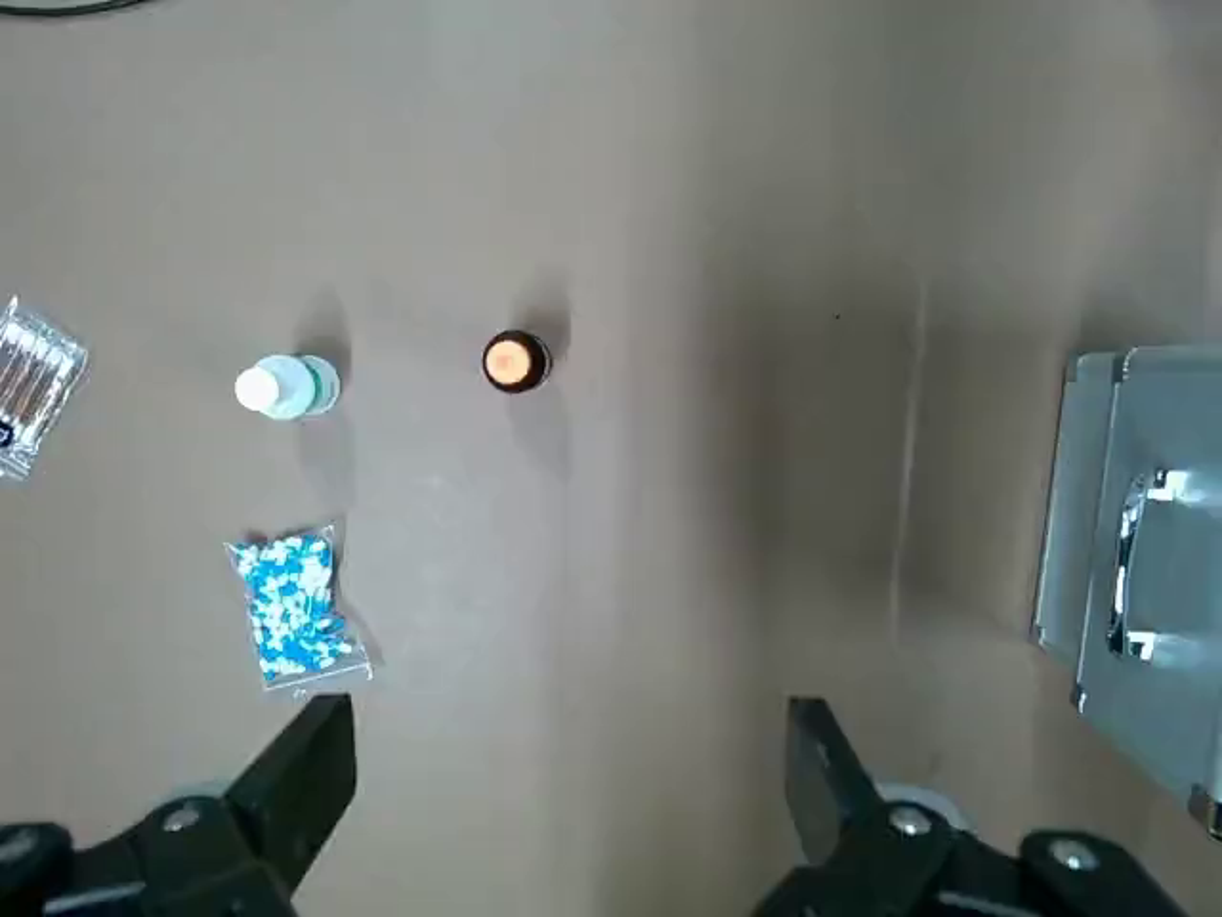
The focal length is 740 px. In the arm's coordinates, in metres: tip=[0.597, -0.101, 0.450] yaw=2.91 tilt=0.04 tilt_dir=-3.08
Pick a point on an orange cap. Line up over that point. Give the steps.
Orange cap: at (514, 363)
Going straight down, the gripper lands at: (591, 467)
Gap right in the image: about -0.050 m
Gap up in the image: about 0.082 m
Image right, in the arm's axes = (cos(yaw), sin(yaw)) = (cos(2.91), sin(2.91)) = (-0.973, 0.230)
Image up, in the arm's axes = (-sin(yaw), cos(yaw)) = (-0.230, -0.973)
Move = gap right * image right + gap up * image up = -0.050 * (-0.973, 0.230) + 0.082 * (-0.230, -0.973) = (0.030, -0.091) m
Target = tip + move = (0.597, -0.101) + (0.030, -0.091) = (0.627, -0.192) m
Length of the move = sqrt(0.030^2 + (-0.091)^2) = 0.096 m
Lined up before the move (within 0.02 m)? 0.096 >= 0.02, so no
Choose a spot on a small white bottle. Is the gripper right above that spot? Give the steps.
Small white bottle: at (289, 390)
Going straight down, the gripper lands at: (591, 467)
Gap right in the image: about -0.209 m
Gap up in the image: about 0.064 m
Image right, in the arm's axes = (cos(yaw), sin(yaw)) = (cos(2.91), sin(2.91)) = (-0.973, 0.230)
Image up, in the arm's axes = (-sin(yaw), cos(yaw)) = (-0.230, -0.973)
Move = gap right * image right + gap up * image up = -0.209 * (-0.973, 0.230) + 0.064 * (-0.230, -0.973) = (0.189, -0.110) m
Target = tip + move = (0.597, -0.101) + (0.189, -0.110) = (0.786, -0.211) m
Length of the move = sqrt(0.189^2 + (-0.110)^2) = 0.219 m
Lined up (within 0.02 m)? 0.219 >= 0.02, so no
